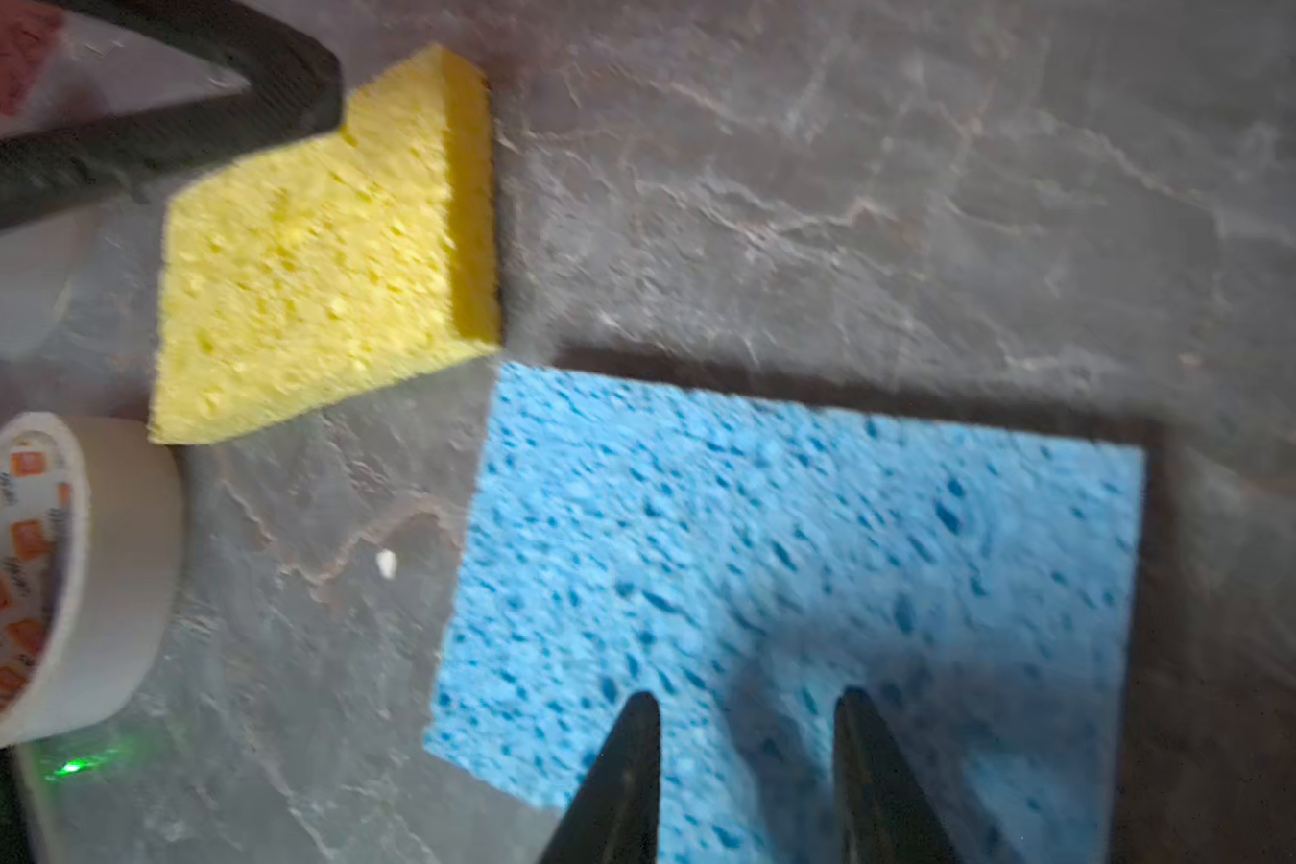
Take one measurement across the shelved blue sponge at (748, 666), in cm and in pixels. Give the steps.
Real size ≈ 11.8 cm
Opposite edges: (450, 626), (1117, 716)
Apparent size = sqrt((1117 - 450)^2 + (716 - 626)^2) = 673 px
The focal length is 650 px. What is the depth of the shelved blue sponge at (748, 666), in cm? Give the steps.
Distance = focal length * real size / apparent size = 650 * 11.8 / 673 = 11.4 cm
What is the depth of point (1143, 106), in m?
0.111
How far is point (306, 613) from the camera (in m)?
0.174
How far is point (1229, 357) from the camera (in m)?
0.100
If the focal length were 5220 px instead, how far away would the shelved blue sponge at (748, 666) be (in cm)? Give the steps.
Distance = focal length * real size / apparent size = 5220 * 11.8 / 673 = 91.5 cm
